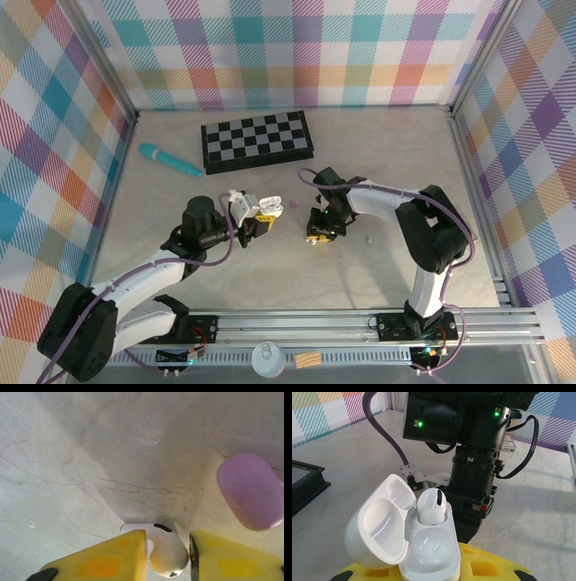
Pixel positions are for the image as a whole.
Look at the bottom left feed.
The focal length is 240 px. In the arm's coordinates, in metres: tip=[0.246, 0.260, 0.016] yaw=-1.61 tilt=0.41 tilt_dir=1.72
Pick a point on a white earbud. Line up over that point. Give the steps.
White earbud: at (168, 551)
Spot straight below the gripper: (167, 542)
Offset right in the picture ≈ 0.001 m
Offset up in the picture ≈ -0.002 m
Picture right, in the arm's axes = (cos(yaw), sin(yaw)) = (cos(-1.61), sin(-1.61)) = (-0.039, -0.999)
Picture up, in the arm's axes = (-sin(yaw), cos(yaw)) = (0.999, -0.039)
Move = offset right · picture right + offset up · picture up = 0.001 · (-0.039, -0.999) + (-0.002) · (0.999, -0.039) = (-0.002, -0.001) m
Goal = tip + move = (0.246, 0.260) + (-0.002, -0.001) = (0.244, 0.259) m
Length of the move = √((-0.002)² + (-0.001)²) = 0.002 m
Lined up before moving (within 0.02 m)? 0.002 < 0.02, so yes
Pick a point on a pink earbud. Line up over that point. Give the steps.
Pink earbud: at (253, 497)
Spot straight below the gripper: (167, 542)
Offset right in the picture ≈ 0.026 m
Offset up in the picture ≈ 0.038 m
Picture right, in the arm's axes = (cos(yaw), sin(yaw)) = (cos(-1.61), sin(-1.61)) = (-0.039, -0.999)
Picture up, in the arm's axes = (-sin(yaw), cos(yaw)) = (0.999, -0.039)
Move = offset right · picture right + offset up · picture up = 0.026 · (-0.039, -0.999) + 0.038 · (0.999, -0.039) = (0.037, -0.027) m
Goal = tip + move = (0.246, 0.260) + (0.037, -0.027) = (0.283, 0.233) m
Length of the move = √(0.037² + (-0.027)²) = 0.046 m
Lined up before moving (within 0.02 m)? 0.046 ≥ 0.02, so no
